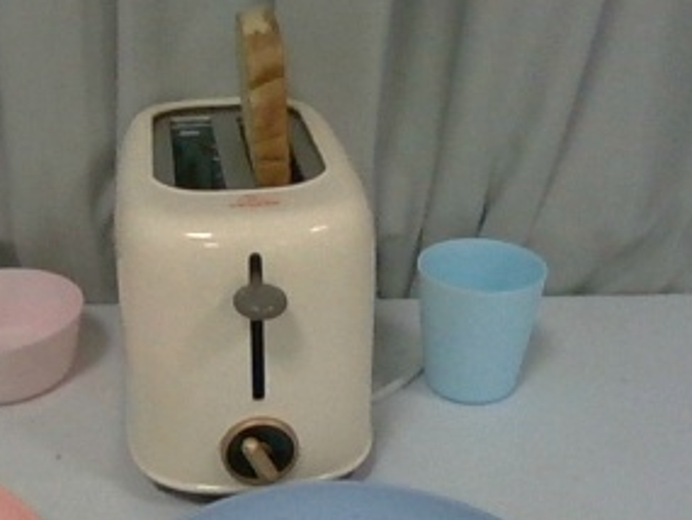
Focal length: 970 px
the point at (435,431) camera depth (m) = 0.59
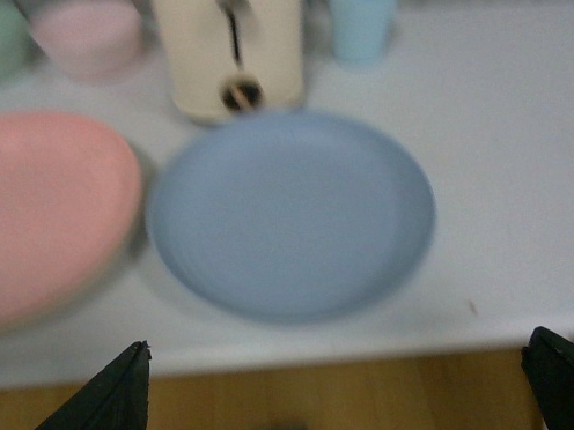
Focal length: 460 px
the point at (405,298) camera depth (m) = 0.35
